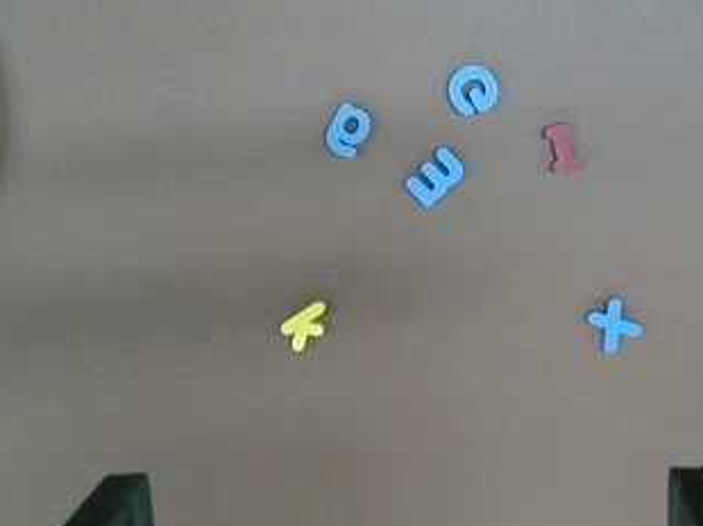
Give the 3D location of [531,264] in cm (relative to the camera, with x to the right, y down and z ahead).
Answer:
(12.2, 0.1, 58.6)

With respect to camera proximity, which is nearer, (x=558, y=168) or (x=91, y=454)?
(x=558, y=168)

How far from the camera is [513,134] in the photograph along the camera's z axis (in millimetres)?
565

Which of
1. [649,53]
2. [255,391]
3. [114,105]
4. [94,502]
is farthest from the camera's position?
[255,391]

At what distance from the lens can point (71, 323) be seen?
628 millimetres

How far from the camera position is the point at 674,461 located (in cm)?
61.2

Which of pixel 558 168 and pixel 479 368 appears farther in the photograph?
pixel 479 368

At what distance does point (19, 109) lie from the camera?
59.4 cm

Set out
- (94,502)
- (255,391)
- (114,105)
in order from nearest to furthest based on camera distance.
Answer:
(94,502) < (114,105) < (255,391)

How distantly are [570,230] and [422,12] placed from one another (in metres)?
0.174

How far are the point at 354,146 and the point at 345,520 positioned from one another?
266 mm

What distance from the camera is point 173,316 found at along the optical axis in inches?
24.38

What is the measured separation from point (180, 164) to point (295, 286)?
111mm

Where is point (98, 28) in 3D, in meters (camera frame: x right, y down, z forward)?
(-0.161, -0.152, 0.575)

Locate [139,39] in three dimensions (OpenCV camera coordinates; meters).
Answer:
(-0.135, -0.145, 0.574)

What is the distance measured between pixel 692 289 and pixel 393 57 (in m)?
0.256

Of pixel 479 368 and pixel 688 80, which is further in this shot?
pixel 479 368

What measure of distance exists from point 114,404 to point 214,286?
110 mm

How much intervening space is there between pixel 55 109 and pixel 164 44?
0.084 metres

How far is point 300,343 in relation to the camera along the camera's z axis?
60.3 cm

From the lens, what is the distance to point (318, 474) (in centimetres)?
63.9

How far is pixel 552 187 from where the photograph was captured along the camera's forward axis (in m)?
0.571

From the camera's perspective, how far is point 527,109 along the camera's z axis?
0.560 metres
